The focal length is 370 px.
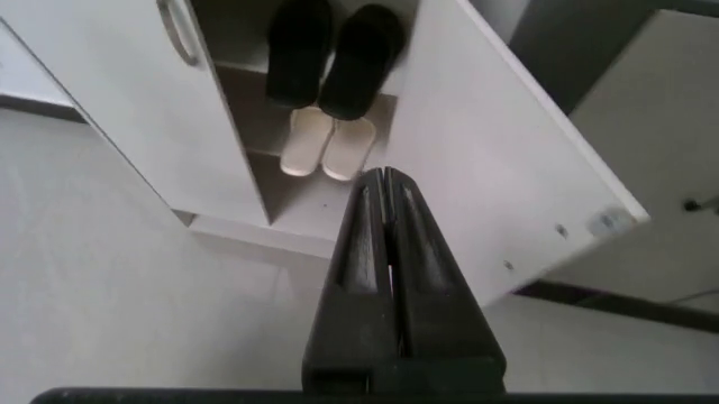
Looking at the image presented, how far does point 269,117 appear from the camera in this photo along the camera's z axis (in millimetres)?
737

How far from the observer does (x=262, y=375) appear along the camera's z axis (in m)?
0.844

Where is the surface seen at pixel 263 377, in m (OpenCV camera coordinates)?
(-0.215, 0.408, 0.842)

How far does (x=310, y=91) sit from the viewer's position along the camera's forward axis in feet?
1.762

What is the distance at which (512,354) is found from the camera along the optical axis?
2.873ft

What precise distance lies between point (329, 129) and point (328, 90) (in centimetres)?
18.3

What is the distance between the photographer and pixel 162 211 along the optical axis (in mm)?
1003

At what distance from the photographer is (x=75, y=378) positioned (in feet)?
2.705

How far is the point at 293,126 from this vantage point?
72.2 centimetres

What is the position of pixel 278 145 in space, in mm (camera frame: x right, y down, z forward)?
(-152, -109, 707)

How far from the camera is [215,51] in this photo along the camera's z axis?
57.5cm

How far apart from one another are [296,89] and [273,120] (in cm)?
21.4

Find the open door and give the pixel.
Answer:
(493,168)
